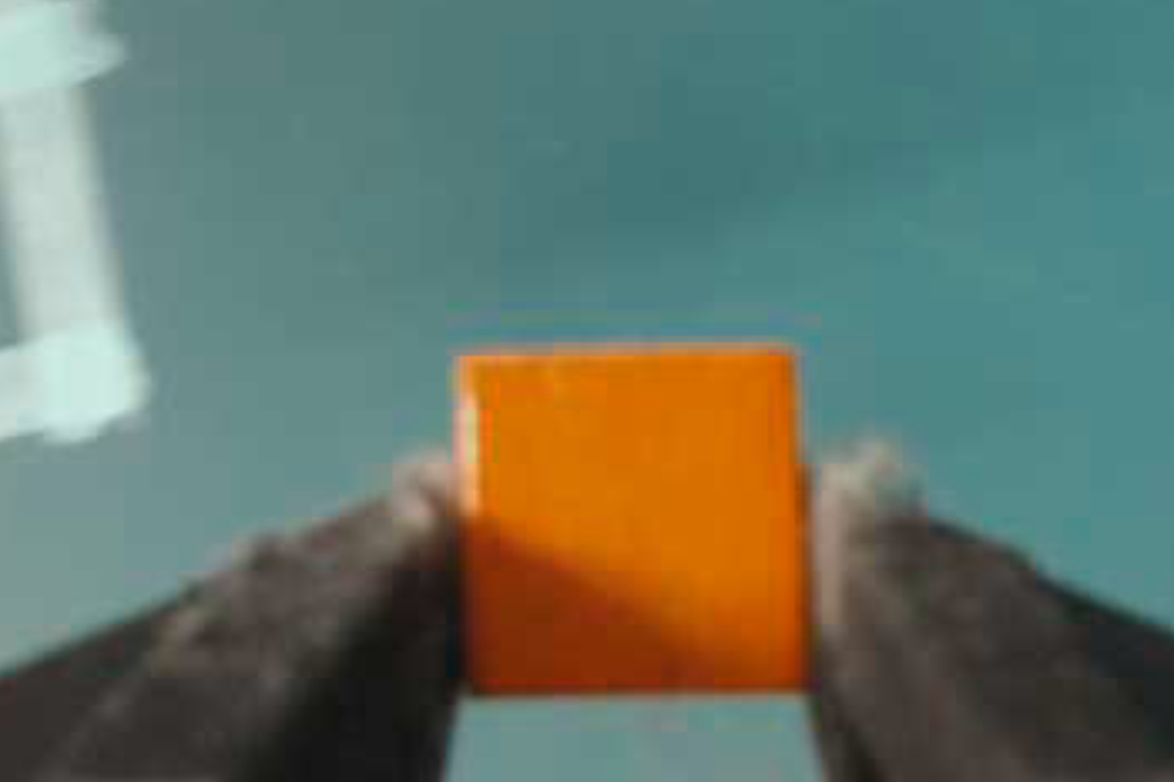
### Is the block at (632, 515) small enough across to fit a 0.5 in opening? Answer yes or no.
no

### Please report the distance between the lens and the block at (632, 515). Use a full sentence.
From the viewpoint of this photo, the block at (632, 515) is 0.152 m away.

